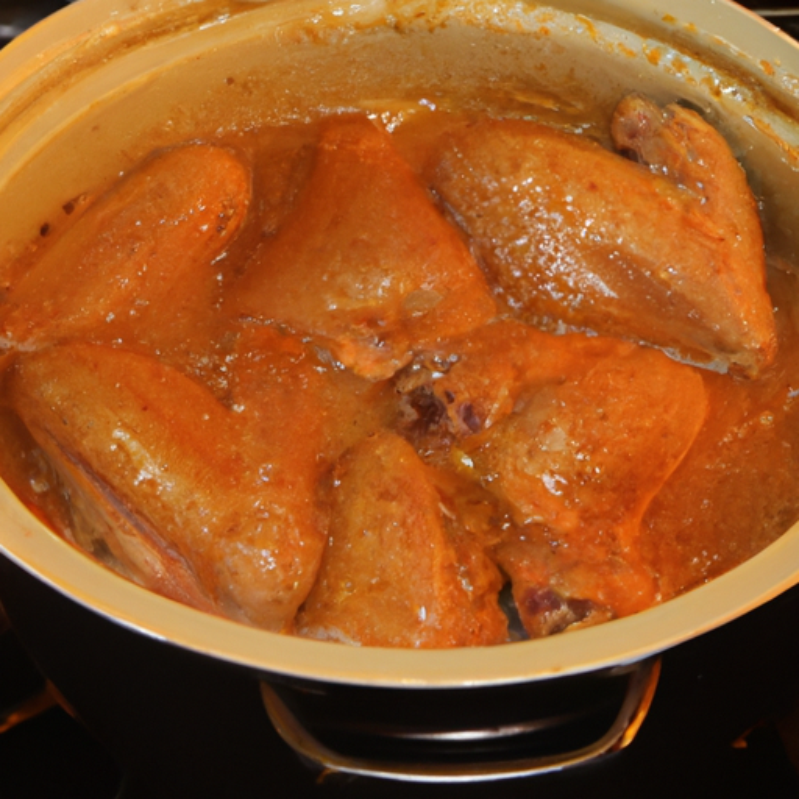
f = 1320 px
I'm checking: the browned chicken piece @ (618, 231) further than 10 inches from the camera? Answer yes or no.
yes
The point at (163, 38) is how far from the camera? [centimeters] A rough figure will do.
about 38 centimeters
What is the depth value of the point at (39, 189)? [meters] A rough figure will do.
about 0.38 meters
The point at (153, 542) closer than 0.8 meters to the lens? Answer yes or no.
yes
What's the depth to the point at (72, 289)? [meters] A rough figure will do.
about 0.36 meters
